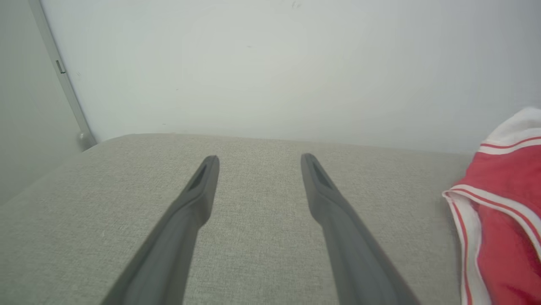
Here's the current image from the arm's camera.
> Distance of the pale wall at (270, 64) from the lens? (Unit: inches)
20.9 inches
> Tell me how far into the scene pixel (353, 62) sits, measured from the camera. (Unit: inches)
20.1 inches
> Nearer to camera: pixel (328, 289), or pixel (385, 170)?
pixel (328, 289)
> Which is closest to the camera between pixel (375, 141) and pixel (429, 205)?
pixel (429, 205)
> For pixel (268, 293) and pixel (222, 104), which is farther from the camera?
pixel (222, 104)
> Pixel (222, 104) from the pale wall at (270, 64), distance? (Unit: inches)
7.1 inches
